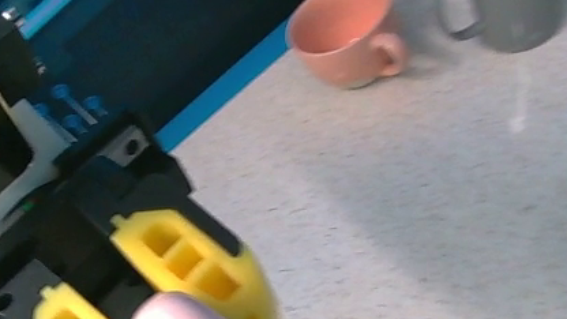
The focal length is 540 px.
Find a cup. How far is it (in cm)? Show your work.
Position in the image: (364, 48)
Endpoints: (292, 48), (395, 21)
Apparent size = sqrt((395 - 292)^2 + (48 - 21)^2) = 106 px
True size ≈ 11.2 cm
Depth = focal length * true size / apparent size = 540 * 11.2 / 106 = 57.1 cm
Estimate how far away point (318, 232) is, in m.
0.52
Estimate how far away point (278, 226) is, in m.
0.55
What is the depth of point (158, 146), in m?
0.20
